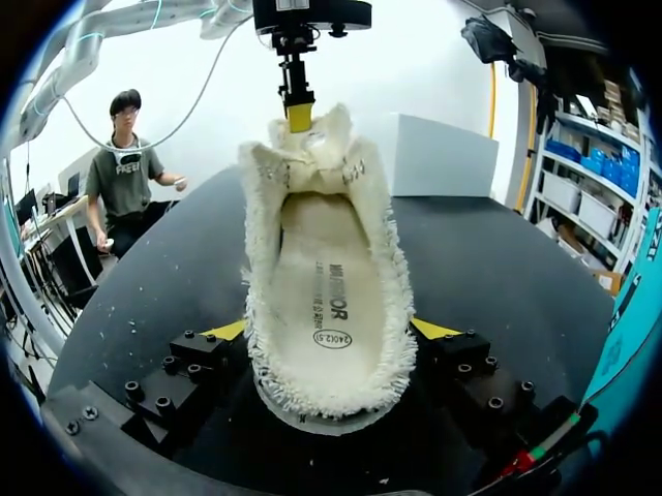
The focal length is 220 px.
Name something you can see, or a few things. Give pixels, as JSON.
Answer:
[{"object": "tongue", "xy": [310, 150]}]

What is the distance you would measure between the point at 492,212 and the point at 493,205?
0.205 feet

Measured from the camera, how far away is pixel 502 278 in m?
0.164

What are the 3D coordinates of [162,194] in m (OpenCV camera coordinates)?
(-1.337, -0.404, 1.308)

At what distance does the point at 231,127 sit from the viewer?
1.253 m

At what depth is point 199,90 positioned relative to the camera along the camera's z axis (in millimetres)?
1033

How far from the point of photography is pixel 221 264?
0.591 feet

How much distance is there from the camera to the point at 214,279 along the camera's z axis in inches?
6.36

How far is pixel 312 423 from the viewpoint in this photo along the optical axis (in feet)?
0.205

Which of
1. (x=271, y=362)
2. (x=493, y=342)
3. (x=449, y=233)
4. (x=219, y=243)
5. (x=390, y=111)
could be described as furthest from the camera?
(x=390, y=111)

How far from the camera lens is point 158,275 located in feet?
0.521

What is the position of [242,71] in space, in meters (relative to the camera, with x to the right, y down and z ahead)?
(-0.613, -1.188, 1.040)

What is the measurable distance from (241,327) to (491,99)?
1659mm

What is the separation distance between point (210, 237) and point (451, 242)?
275 mm

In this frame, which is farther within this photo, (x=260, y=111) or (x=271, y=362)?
(x=260, y=111)

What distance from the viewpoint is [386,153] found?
13.38 inches

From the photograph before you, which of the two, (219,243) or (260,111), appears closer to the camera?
(219,243)

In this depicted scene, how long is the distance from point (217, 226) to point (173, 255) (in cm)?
7.1
